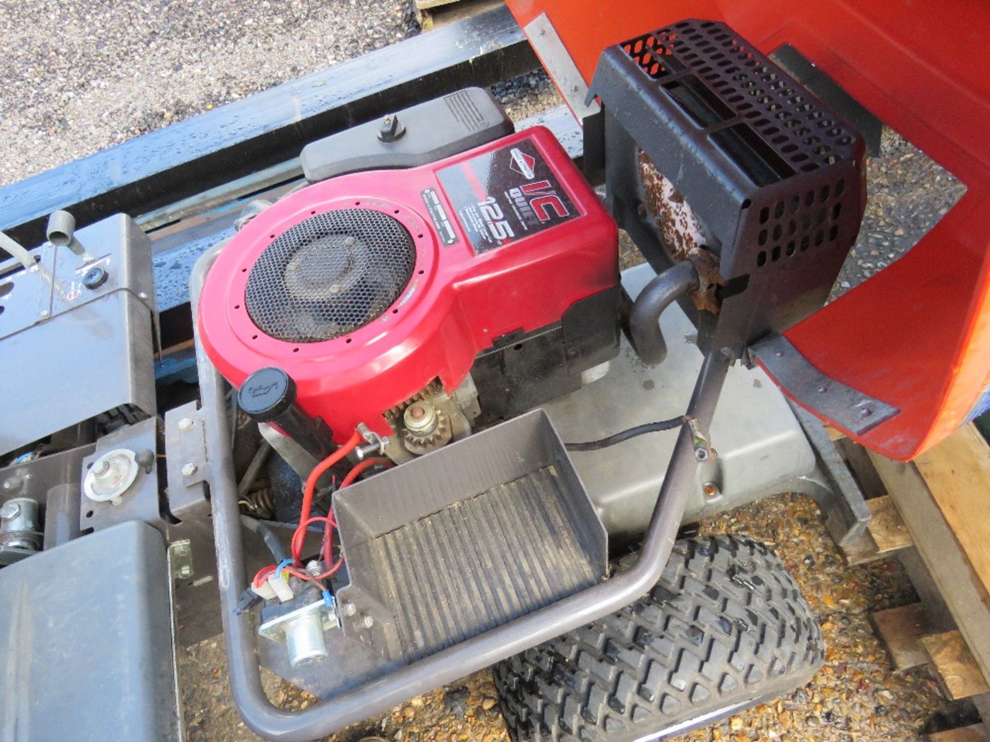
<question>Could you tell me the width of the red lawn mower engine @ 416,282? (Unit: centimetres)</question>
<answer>39.8 cm</answer>
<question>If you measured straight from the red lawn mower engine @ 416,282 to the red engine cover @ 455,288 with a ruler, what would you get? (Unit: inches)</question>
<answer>1.4 in</answer>
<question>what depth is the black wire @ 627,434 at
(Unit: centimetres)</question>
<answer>97.9 cm</answer>
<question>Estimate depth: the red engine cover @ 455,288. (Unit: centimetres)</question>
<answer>90.3 cm</answer>
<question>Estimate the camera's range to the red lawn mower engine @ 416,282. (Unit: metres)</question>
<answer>0.905 m</answer>
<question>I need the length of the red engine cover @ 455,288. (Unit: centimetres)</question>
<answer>38.6 cm</answer>
